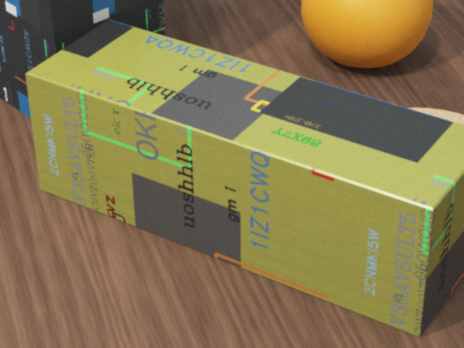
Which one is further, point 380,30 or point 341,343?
point 380,30

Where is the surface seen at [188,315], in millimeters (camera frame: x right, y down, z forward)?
(-19, 62, 518)

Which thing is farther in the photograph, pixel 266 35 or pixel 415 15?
pixel 266 35

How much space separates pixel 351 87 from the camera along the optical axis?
26.72 inches

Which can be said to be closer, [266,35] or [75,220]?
[75,220]

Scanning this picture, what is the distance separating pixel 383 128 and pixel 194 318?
0.385ft

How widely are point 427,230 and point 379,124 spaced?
0.07 meters

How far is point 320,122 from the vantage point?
51.9 cm

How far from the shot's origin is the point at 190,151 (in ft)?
1.72

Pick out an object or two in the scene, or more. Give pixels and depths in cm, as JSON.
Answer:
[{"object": "box", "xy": [257, 169], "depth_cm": 50.6}]

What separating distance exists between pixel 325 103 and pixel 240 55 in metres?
0.19

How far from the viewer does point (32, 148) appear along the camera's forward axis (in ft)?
2.06

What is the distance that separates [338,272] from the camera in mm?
510

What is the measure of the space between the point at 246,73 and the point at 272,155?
0.07 meters

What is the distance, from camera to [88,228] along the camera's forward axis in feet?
1.87

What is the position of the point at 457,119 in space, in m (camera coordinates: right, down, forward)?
(0.123, -0.029, 0.641)

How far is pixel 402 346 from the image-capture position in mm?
500

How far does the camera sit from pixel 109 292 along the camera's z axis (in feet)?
1.74
